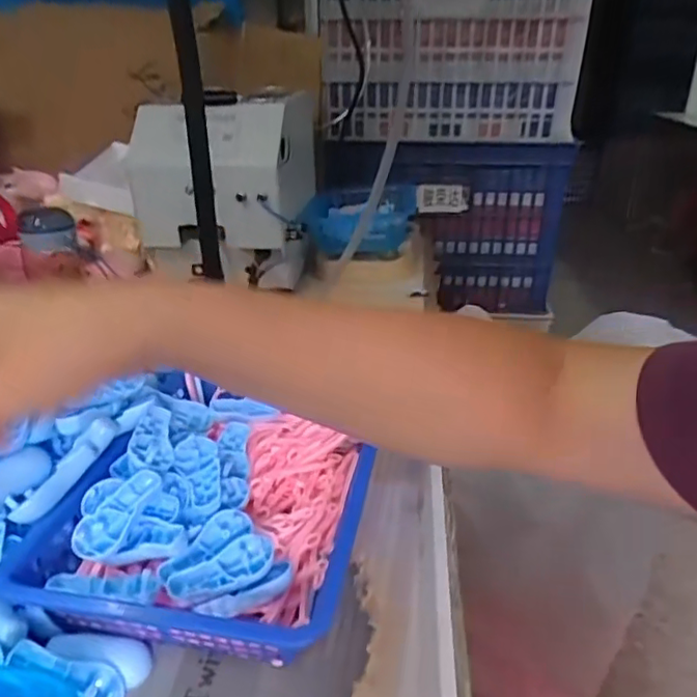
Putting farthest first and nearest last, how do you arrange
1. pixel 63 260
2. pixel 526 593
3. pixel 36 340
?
1. pixel 526 593
2. pixel 63 260
3. pixel 36 340

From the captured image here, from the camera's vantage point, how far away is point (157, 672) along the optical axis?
385mm

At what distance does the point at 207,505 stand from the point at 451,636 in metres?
0.19

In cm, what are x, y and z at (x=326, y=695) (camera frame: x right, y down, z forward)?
(-1.4, 21.1, 37.3)

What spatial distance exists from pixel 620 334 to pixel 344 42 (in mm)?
859

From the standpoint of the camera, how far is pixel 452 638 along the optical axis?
406 millimetres

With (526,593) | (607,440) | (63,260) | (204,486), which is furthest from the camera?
(526,593)

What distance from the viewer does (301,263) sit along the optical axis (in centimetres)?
93.2

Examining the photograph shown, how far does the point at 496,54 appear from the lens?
1262 mm

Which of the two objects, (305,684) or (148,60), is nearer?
(305,684)

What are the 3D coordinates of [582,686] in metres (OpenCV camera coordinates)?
(0.377, 0.544, 0.986)

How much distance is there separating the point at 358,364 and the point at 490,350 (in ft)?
0.24

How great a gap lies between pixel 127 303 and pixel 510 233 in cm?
131.5

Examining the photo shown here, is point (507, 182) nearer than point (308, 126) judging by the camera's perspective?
No

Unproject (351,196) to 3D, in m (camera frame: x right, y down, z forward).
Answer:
(0.005, -0.275, 1.108)

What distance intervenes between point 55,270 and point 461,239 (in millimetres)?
916

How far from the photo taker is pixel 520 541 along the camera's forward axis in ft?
3.08

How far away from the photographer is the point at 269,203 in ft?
2.76

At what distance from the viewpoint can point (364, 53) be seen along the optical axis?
1146 mm

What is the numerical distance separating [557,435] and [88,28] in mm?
1148

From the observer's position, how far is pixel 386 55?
132.2 centimetres

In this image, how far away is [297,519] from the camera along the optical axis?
465 mm

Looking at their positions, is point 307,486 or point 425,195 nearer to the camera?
point 307,486
